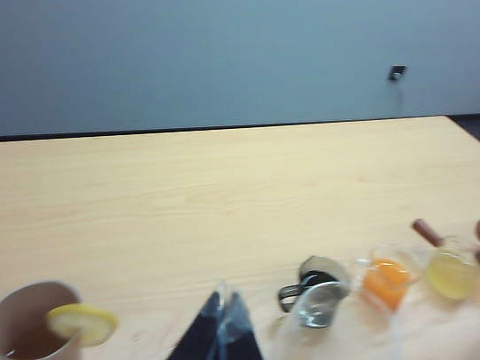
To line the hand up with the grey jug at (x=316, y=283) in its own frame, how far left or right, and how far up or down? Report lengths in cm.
6.7cm right; 27.3cm down
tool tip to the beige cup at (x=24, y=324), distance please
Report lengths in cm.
35.7cm
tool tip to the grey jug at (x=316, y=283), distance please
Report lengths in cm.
38.2cm
